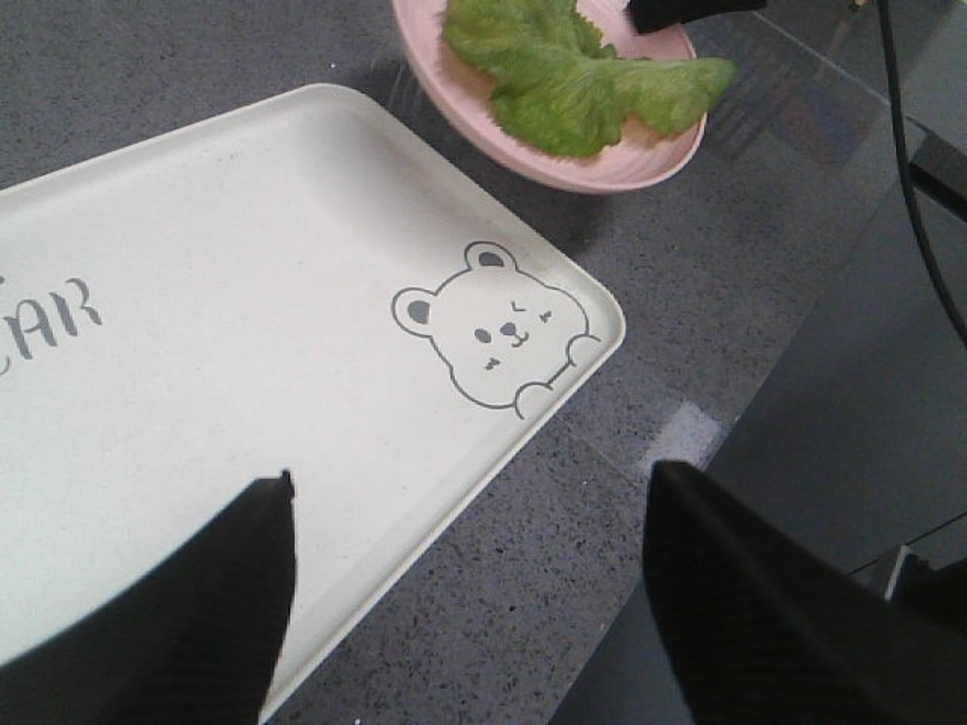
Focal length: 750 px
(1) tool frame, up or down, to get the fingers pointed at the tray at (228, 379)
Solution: down
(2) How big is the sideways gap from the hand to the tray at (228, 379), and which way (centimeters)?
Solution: left 10.7 cm
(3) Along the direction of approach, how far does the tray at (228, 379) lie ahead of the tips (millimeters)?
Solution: approx. 219 mm
